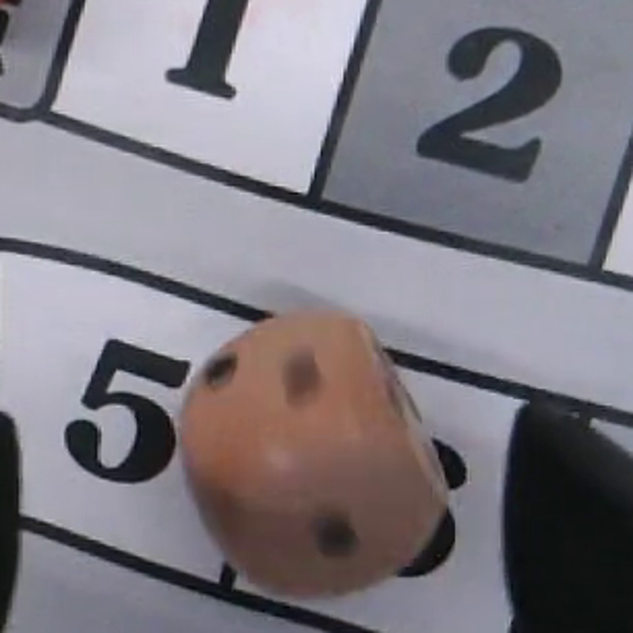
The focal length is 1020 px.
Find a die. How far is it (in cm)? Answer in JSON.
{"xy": [309, 454], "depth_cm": 13.4}
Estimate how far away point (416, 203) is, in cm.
16.6
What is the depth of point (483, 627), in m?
0.166
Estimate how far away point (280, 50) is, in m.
0.168
